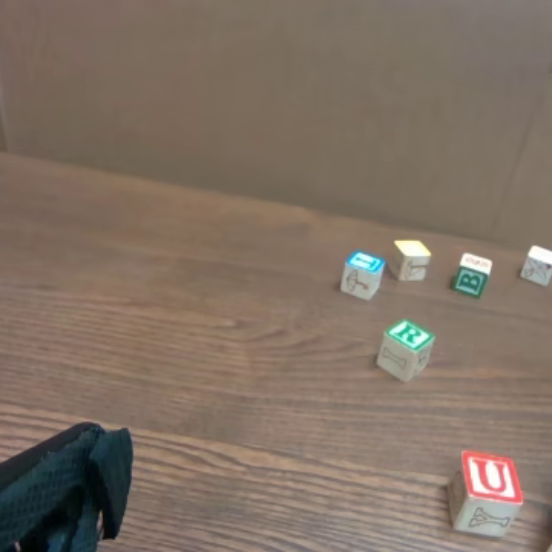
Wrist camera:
Query: Which border of the image, right or left, is nearer to the pale cube near (x=407, y=338)?
Result: right
Query: To set a sponge in the opposite half of the image from the pale cube near (x=407, y=338), should the robot put it in the right or left half?
Result: left
